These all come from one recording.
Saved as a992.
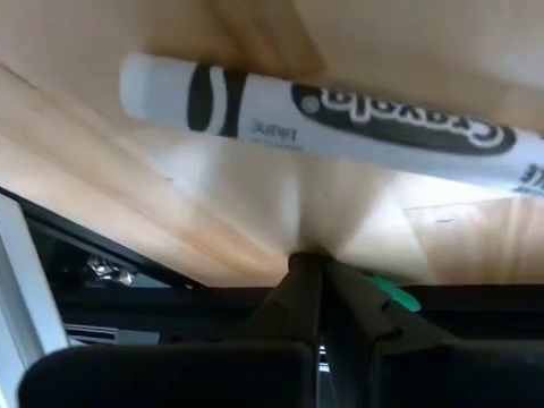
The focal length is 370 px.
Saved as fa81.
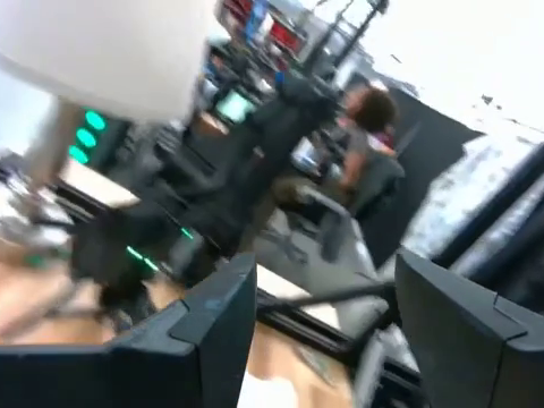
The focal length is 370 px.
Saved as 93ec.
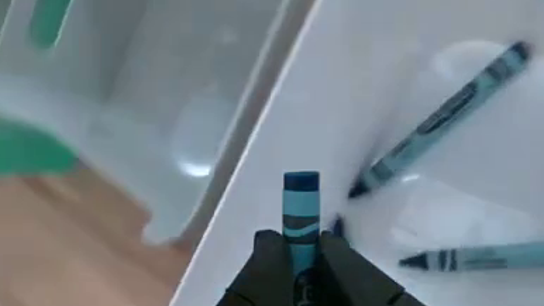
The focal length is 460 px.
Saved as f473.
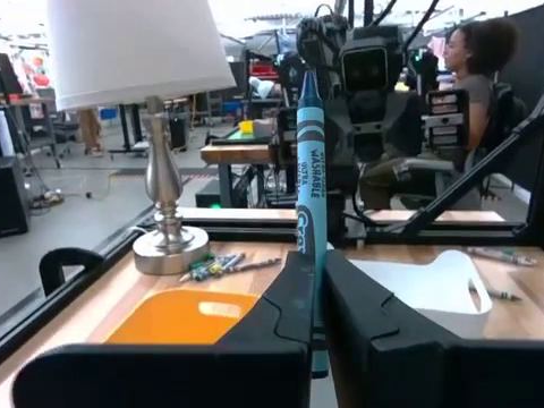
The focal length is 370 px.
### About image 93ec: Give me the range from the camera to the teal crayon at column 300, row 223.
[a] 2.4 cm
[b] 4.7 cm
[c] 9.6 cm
c

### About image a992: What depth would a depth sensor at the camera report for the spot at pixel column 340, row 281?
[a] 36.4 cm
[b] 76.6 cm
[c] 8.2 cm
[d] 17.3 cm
c

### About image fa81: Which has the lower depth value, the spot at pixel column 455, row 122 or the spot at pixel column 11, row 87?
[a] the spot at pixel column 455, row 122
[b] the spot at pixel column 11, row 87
b

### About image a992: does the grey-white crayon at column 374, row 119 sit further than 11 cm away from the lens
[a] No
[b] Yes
a

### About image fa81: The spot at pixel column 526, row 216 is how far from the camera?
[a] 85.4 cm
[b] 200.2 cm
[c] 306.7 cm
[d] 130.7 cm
b

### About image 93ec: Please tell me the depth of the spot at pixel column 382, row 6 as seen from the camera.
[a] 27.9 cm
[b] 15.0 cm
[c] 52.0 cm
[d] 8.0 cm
b

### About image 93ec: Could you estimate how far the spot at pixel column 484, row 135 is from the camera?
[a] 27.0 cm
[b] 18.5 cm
b

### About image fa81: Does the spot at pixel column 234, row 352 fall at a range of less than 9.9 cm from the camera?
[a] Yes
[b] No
a

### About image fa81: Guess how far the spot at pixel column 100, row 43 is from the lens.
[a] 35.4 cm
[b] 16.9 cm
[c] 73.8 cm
a

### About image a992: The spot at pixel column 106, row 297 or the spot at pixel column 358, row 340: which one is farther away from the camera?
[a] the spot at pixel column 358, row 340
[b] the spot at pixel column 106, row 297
b

